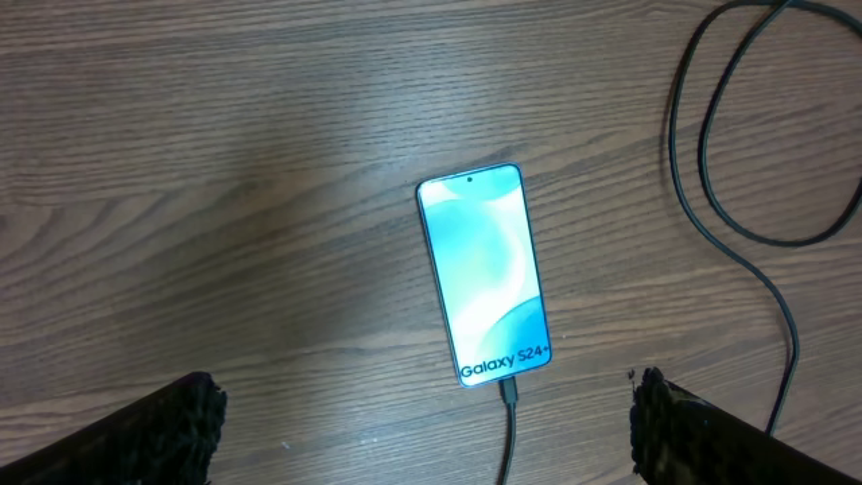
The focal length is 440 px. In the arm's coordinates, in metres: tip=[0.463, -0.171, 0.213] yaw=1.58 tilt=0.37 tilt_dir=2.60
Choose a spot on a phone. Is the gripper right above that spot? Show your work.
Phone: at (472, 201)
Going straight down, the gripper lands at: (368, 248)
Offset right in the picture ≈ 0.071 m
Offset up in the picture ≈ 0.034 m
Picture right, in the arm's axes = (cos(yaw), sin(yaw)) = (cos(1.58), sin(1.58)) = (-0.009, 1.000)
Picture up, in the arm's axes = (-sin(yaw), cos(yaw)) = (-1.000, -0.009)
Move = offset right × picture right + offset up × picture up = 0.071 × (-0.009, 1.000) + 0.034 × (-1.000, -0.009) = (-0.035, 0.071) m
Target = tip + move = (0.463, -0.171) + (-0.035, 0.071) = (0.428, -0.100) m
Distance to move = √((-0.035)² + 0.071²) = 0.079 m
Lined up (within 0.02 m)? 0.079 ≥ 0.02, so no
